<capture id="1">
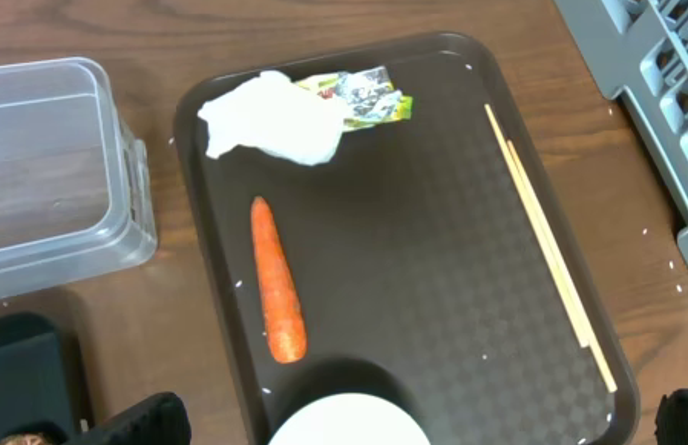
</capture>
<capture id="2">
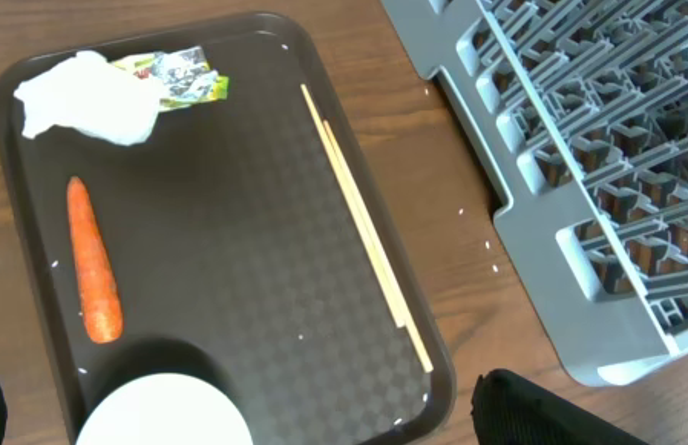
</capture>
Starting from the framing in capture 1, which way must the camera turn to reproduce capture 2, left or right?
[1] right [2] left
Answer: 1
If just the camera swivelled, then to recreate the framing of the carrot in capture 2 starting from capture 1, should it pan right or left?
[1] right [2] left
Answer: 1
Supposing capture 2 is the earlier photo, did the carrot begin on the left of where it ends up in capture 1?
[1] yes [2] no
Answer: 1
